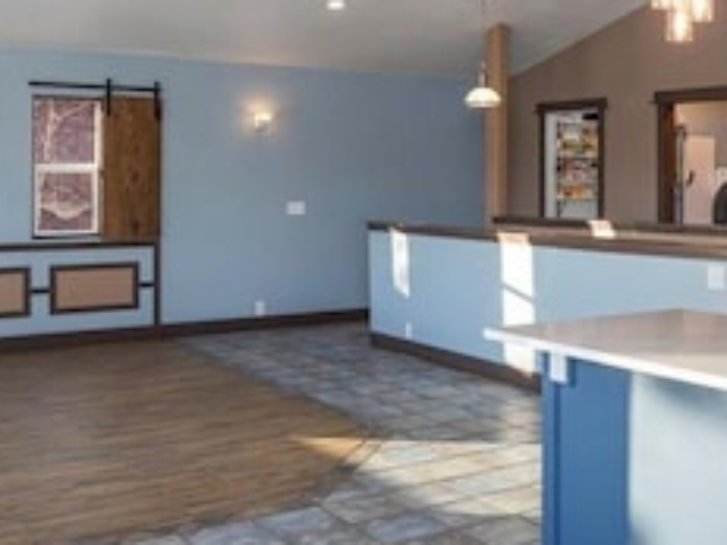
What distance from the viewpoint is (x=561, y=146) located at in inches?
407

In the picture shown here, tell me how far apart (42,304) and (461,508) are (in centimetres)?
533

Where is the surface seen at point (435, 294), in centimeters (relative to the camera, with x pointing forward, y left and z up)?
(761, -53, -15)

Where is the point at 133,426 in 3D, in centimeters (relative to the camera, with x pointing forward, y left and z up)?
(615, 118, -80)

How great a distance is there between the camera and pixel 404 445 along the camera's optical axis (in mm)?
5438

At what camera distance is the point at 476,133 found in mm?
10751

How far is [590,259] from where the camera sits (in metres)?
6.17

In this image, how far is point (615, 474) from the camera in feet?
10.7

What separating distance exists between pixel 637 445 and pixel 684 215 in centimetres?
740

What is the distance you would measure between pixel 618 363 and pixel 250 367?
5140mm

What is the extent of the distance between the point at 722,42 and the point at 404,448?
4.80m

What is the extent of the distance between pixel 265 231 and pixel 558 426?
645 cm

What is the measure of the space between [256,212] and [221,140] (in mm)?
690

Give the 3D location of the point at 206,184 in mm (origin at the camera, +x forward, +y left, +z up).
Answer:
(9425, 1277, 758)

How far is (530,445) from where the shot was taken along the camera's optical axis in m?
5.31

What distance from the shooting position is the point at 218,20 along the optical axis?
842 centimetres

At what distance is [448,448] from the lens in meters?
5.32

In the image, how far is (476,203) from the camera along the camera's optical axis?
429 inches
